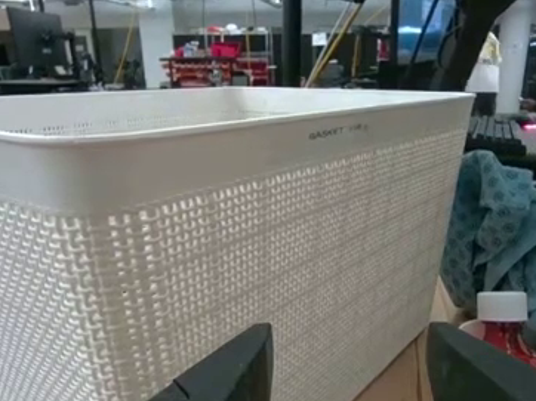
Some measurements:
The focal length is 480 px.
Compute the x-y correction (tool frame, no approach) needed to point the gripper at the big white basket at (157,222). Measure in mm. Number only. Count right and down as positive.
-65, -8

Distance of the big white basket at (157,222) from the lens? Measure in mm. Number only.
172

